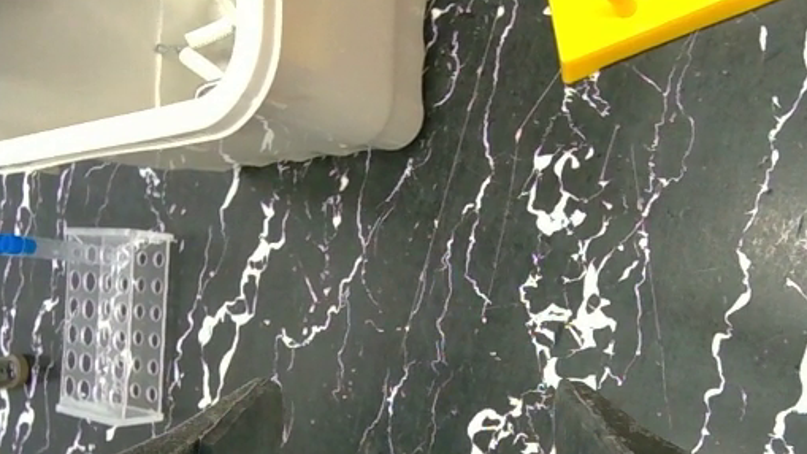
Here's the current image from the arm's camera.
- How far must the end effector move forward until its tips are level with the white bin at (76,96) in centimeters?
- 25.7 centimeters ahead.
- am i left of the white bin
- No.
